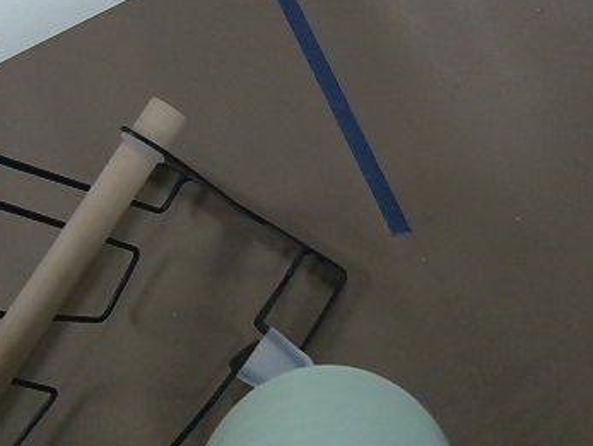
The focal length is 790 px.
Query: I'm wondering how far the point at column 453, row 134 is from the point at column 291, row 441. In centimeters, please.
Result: 30.9
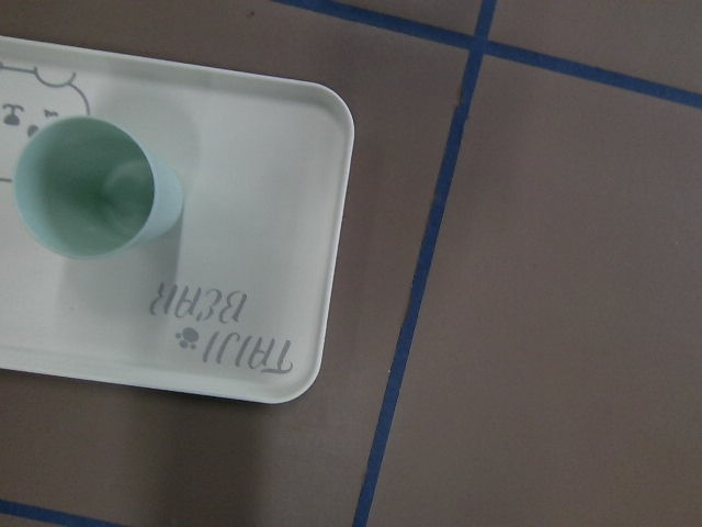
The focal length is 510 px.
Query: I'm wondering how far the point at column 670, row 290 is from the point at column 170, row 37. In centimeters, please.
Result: 39.8
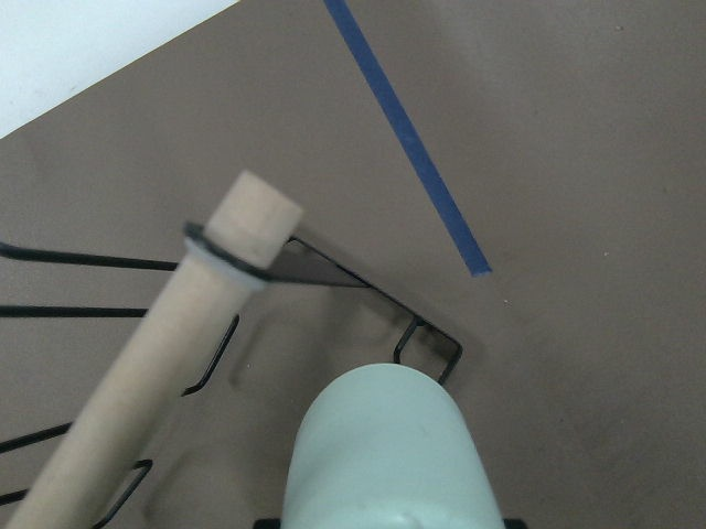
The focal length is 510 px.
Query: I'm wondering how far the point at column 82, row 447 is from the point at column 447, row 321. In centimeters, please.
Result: 19.8
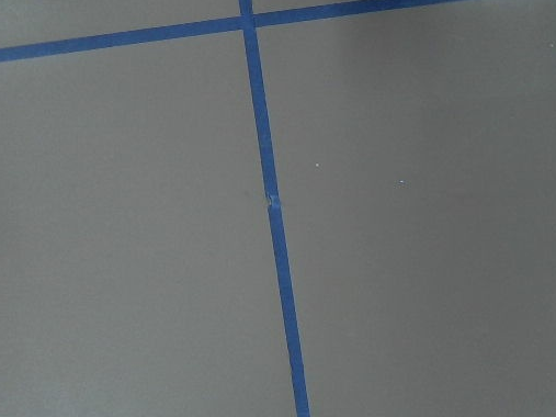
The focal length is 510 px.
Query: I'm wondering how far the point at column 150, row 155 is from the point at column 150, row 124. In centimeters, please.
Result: 2.3
